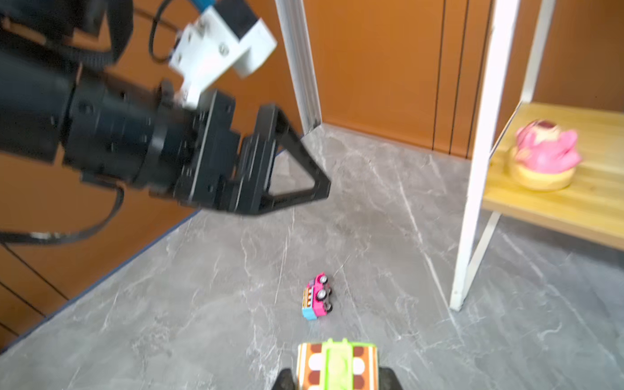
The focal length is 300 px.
Give the range difference of point 532,285 relative to point 497,355.
a. 1.3 inches b. 2.9 inches c. 1.9 inches
c. 1.9 inches
I want to know how far point 186,388 is from point 532,285.
a. 8.3 inches b. 16.9 inches
b. 16.9 inches
What's the camera's distance to point 186,388?
a. 7.9 inches b. 23.8 inches c. 41.3 inches d. 13.7 inches
d. 13.7 inches
How far is point 415,383 from where the picture was taken?
a. 2.7 inches b. 5.6 inches c. 11.7 inches d. 1.3 inches
c. 11.7 inches
Find out if point 398,355 is farther than 6 inches from the camera
a. No b. Yes
b. Yes
Quick one: depth of point 390,274?
a. 29.6 inches b. 55.0 inches c. 15.9 inches
c. 15.9 inches
How much distance separates the camera from point 43,344?
a. 8.6 inches b. 17.3 inches
b. 17.3 inches
